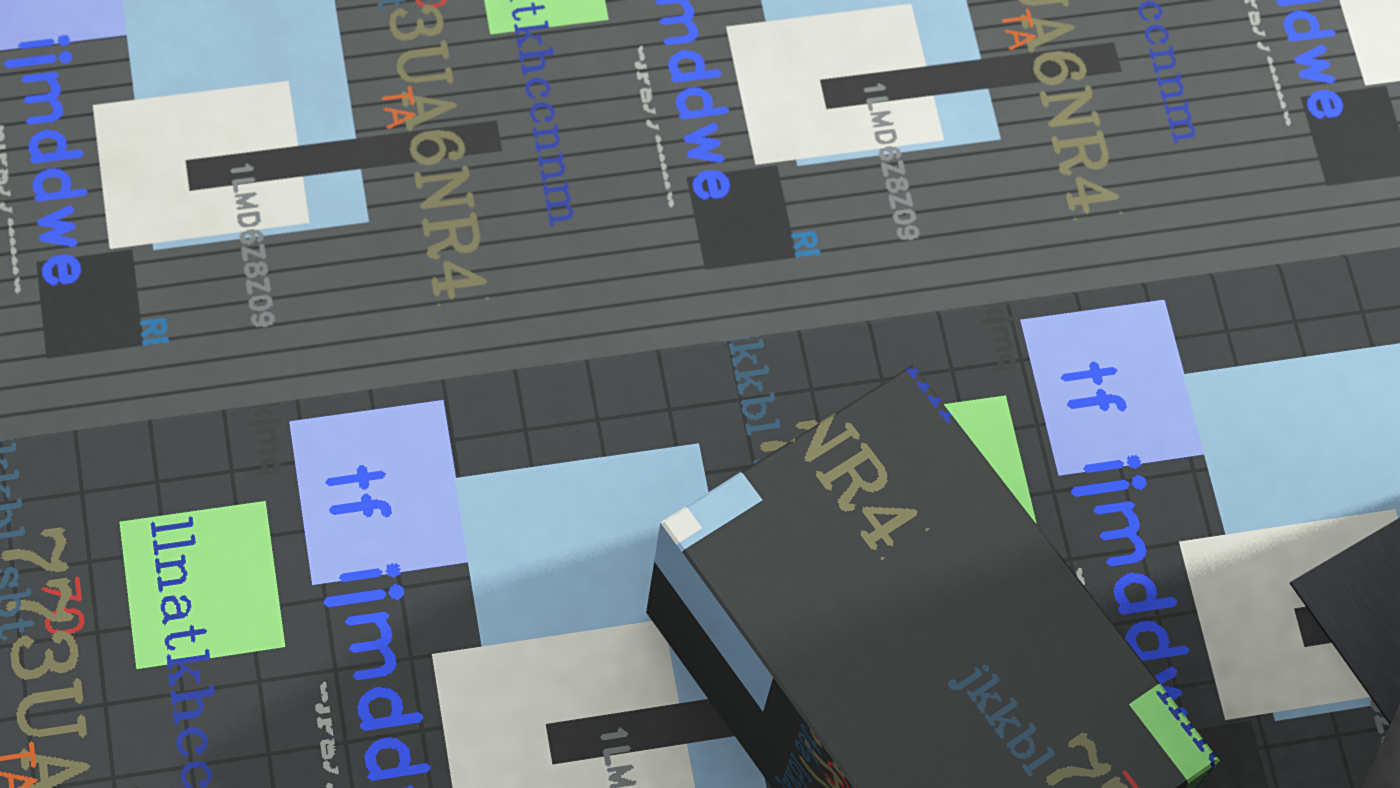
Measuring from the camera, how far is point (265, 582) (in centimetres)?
79.5

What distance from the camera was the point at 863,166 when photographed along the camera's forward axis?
161.4 cm

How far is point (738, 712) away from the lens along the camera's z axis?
2.525ft

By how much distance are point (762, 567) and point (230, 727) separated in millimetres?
150

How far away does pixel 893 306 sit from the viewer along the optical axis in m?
1.582

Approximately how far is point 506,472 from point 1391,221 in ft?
3.027

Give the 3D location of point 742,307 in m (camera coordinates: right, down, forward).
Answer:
(0.022, -0.045, 1.576)

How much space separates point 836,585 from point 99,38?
97.8cm

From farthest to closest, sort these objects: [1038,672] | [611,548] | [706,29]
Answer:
[706,29]
[611,548]
[1038,672]

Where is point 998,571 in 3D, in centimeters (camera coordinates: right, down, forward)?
(7.3, 4.3, 73.8)

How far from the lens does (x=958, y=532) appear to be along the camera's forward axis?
74.1 cm

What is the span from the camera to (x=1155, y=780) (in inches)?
28.31

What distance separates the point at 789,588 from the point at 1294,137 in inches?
38.37

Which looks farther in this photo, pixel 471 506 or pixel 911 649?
pixel 471 506

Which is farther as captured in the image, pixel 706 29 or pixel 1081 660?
pixel 706 29

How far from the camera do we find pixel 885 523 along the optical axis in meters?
0.741

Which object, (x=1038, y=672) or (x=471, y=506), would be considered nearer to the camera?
(x=1038, y=672)

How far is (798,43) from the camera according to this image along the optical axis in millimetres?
1642

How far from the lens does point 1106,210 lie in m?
1.614

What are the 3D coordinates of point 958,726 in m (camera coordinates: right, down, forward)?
(0.062, 0.079, 0.721)

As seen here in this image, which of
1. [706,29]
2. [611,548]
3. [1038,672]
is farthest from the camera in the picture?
[706,29]

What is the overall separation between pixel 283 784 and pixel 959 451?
193 mm

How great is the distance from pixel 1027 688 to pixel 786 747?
6.3cm
